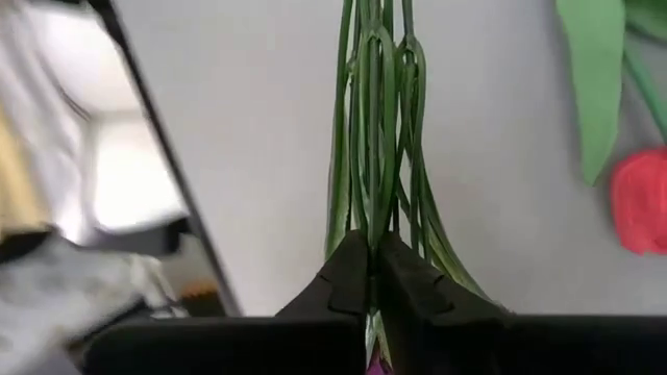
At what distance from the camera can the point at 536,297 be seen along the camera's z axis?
17.0 cm

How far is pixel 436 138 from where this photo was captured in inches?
6.81

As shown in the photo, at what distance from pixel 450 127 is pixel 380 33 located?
0.08 m

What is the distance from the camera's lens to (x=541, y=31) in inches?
5.57

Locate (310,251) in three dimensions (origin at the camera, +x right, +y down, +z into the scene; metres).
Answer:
(-0.019, 0.040, 0.231)

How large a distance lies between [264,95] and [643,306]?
0.23m

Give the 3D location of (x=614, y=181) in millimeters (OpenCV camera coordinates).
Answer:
(116, -5, 140)

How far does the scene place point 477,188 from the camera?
0.17 metres

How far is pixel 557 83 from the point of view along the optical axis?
0.14m

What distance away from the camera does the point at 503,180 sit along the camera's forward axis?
0.16 metres

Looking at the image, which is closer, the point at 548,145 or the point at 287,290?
the point at 548,145

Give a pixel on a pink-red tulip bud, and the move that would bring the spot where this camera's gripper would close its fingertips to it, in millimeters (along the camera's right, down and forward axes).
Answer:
(637,201), offset (113, -15, 28)

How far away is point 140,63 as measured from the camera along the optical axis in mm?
260

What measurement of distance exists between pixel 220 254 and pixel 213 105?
120 mm

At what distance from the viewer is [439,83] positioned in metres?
0.17

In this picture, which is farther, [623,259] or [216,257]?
[216,257]

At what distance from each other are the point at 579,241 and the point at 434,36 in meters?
0.12

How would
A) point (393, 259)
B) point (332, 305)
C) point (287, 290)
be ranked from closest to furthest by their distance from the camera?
point (332, 305) < point (393, 259) < point (287, 290)
